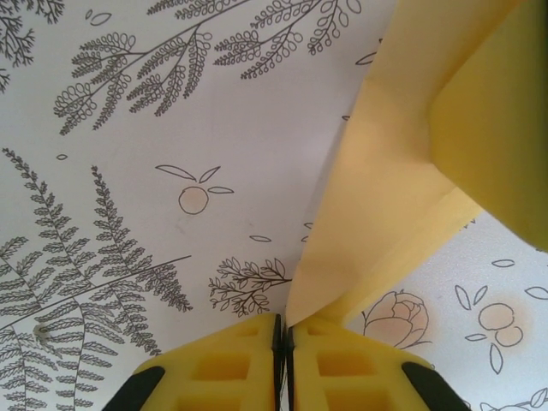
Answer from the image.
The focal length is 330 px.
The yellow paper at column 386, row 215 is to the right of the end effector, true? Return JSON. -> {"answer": true}
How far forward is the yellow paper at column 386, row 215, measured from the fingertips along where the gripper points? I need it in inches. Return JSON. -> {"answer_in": 0.2}
